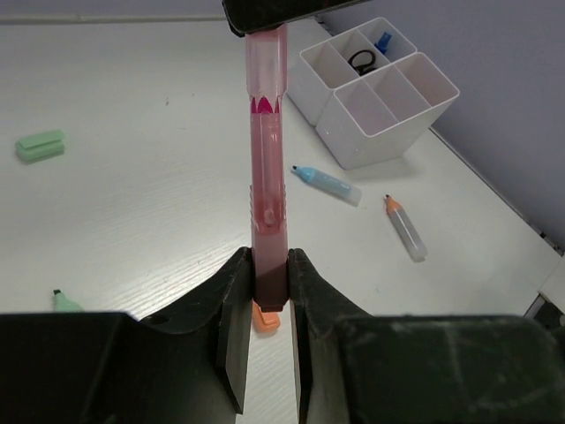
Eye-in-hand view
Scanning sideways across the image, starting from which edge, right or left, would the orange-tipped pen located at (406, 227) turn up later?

Left

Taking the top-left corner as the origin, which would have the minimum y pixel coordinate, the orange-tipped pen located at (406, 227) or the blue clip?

The blue clip

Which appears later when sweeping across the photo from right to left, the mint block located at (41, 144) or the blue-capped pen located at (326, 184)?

The mint block

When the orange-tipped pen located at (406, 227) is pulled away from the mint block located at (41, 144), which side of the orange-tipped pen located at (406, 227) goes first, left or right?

Right

